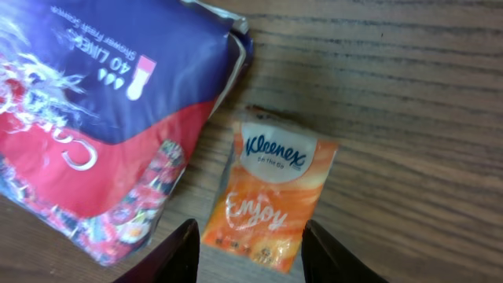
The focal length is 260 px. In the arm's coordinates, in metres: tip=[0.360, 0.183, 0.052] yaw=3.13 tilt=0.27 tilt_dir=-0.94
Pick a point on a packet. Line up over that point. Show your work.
Packet: pixel (281, 156)
Where the gripper would land: (258, 201)
Gap right in the image ≈ 0.011 m
Gap up in the image ≈ 0.022 m
Image right, in the arm's axes = (cos(yaw), sin(yaw)) = (cos(3.13), sin(3.13)) = (-1.000, 0.012)
Image up, in the arm's axes = (-sin(yaw), cos(yaw)) = (-0.012, -1.000)
Move = gap right × image right + gap up × image up = 0.011 × (-1.000, 0.012) + 0.022 × (-0.012, -1.000) = (-0.011, -0.022) m
New position = tip + move = (0.360, 0.183) + (-0.011, -0.022) = (0.349, 0.161) m
Distance to move = √((-0.011)² + (-0.022)²) = 0.025 m
Lined up already (within 0.02 m)? 0.025 ≥ 0.02, so no
